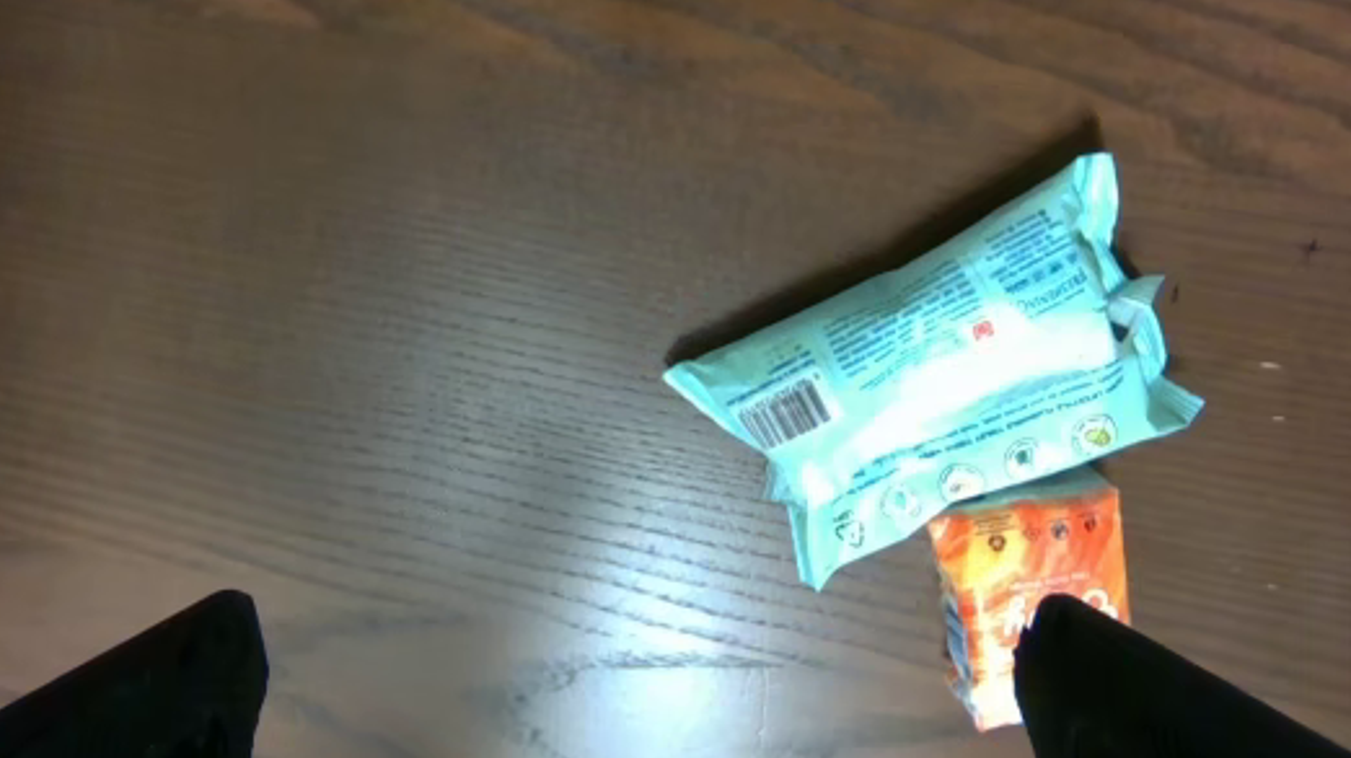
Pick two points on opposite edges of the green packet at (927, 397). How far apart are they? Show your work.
Physical size ≈ 12.1 cm
Edges: (770, 478), (1159, 278)
Size in the image = √((1159 - 770)² + (478 - 278)²) = 437 px
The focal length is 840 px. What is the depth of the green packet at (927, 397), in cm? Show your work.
Depth = focal length × physical size / size in the image = 840 × 12.1 / 437 = 23.3 cm
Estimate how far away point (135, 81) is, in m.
0.242
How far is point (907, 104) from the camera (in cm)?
23.4
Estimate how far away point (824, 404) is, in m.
0.235
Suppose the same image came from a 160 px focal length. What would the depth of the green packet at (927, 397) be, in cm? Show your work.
Depth = focal length × physical size / size in the image = 160 × 12.1 / 437 = 4.4 cm
